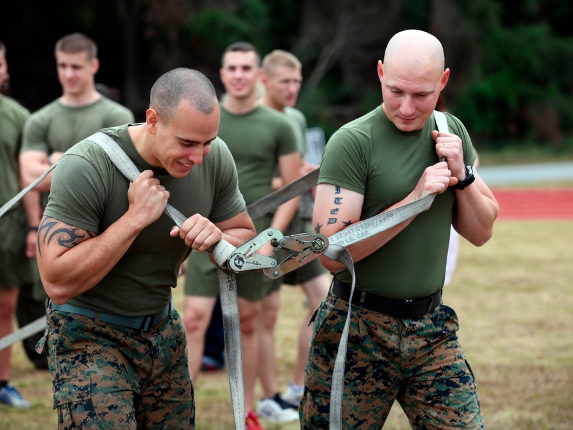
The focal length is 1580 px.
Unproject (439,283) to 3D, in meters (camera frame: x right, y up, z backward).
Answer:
(0.70, -0.31, -7.26)

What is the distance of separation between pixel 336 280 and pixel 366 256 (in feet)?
1.19

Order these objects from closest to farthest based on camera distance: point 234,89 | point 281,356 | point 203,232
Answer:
point 203,232 → point 234,89 → point 281,356

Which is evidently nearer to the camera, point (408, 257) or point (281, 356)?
point (408, 257)

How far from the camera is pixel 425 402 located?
7.05m

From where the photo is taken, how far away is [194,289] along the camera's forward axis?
11.6 meters

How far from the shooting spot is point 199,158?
6103 millimetres

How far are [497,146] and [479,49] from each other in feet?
13.4

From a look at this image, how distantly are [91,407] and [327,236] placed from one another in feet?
4.04

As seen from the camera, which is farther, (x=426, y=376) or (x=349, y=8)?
(x=349, y=8)

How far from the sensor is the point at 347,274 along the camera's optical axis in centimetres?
722

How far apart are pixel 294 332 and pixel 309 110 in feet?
150

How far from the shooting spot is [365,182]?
692 centimetres

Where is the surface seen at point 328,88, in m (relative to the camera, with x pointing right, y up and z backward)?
(1.77, 5.35, -67.12)

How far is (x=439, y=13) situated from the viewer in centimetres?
6485

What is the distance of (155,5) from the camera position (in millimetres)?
53177

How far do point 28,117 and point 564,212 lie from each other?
23331 millimetres

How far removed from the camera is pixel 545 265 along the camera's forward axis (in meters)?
23.2

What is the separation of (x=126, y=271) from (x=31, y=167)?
5.46 meters

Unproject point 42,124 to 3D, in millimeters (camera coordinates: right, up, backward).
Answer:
(-1867, 691, -12149)

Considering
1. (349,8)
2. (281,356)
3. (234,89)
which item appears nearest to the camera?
(234,89)

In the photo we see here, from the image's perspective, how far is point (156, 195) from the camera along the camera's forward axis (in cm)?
609

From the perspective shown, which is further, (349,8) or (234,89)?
(349,8)
